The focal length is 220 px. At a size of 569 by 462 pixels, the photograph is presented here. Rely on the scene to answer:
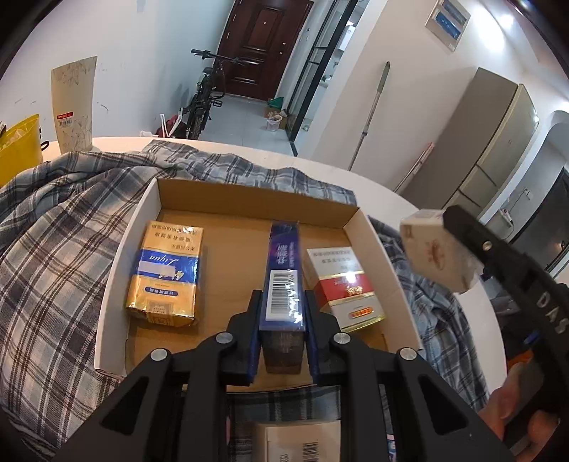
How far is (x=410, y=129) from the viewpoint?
1.28 m

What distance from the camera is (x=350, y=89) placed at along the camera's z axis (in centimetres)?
107.6

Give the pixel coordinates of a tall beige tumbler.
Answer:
(73, 103)

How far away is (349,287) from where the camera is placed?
0.624ft

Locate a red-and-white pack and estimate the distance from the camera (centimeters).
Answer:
(343, 284), 19.1 centimeters

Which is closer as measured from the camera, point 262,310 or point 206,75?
point 262,310

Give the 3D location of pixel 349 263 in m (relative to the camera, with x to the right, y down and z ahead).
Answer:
(0.065, 0.024, 0.210)

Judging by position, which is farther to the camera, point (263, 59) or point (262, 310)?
point (263, 59)

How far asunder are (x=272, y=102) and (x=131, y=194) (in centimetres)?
307.5

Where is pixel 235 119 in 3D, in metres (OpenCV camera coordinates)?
(-0.605, -1.513, 2.400)

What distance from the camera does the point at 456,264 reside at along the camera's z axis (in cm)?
11.4

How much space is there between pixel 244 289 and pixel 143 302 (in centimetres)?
8.6

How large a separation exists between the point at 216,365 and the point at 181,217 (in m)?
0.18

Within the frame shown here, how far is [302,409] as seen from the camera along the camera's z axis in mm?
129

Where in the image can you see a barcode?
(310,452)

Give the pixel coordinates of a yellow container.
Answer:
(18, 149)

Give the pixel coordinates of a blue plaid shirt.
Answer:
(53, 255)

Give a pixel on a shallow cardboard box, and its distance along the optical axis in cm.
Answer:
[120, 248], 12.3 cm

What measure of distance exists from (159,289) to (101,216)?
0.13m

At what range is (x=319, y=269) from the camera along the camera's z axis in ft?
0.64

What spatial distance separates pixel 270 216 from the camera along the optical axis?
0.24 m

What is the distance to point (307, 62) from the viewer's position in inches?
83.37
